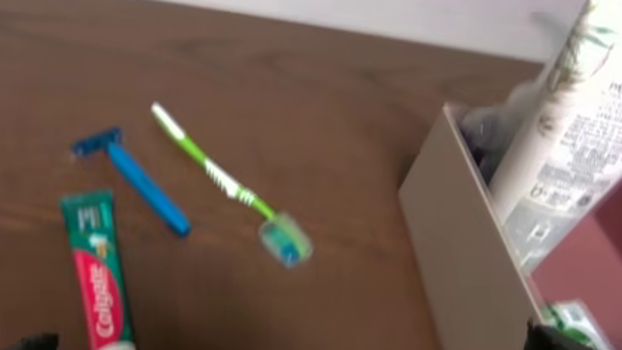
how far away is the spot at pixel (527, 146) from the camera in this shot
approx. 26.3 cm

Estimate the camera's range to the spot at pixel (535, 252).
approx. 29.8 cm

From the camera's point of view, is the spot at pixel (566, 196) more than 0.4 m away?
no

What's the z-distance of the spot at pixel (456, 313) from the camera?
approx. 29.3 cm

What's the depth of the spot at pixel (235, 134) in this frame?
approx. 41.3 cm

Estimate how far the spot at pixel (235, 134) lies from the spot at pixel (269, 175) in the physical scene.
approx. 5.5 cm

